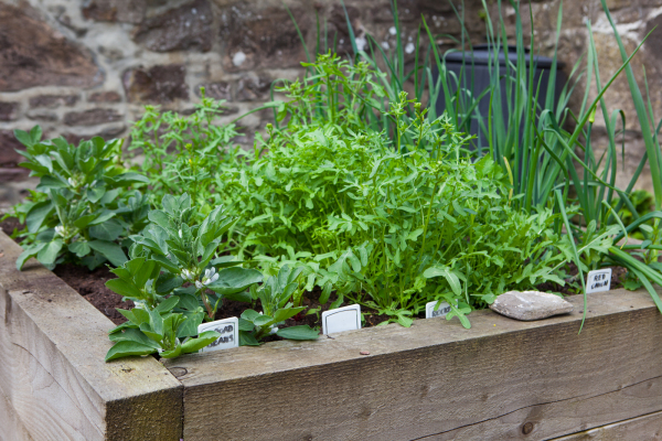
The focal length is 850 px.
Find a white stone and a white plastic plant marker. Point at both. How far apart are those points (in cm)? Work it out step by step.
White stone: at (530, 304), depth: about 138.2 cm
White plastic plant marker: at (225, 333), depth: about 126.1 cm
Difference across the image: about 48.2 cm
Depth difference = 138.2 - 126.1 = 12.1 cm
Distance = sqrt(difference across the image^2 + depth difference^2) = sqrt(48.2^2 + 12.1^2) = 49.7 cm
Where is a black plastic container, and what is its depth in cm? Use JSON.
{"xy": [482, 81], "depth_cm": 263.1}
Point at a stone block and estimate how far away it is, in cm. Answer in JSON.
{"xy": [156, 84], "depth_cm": 281.2}
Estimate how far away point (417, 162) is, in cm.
140.4
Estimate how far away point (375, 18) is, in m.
3.115
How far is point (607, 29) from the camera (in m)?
2.656
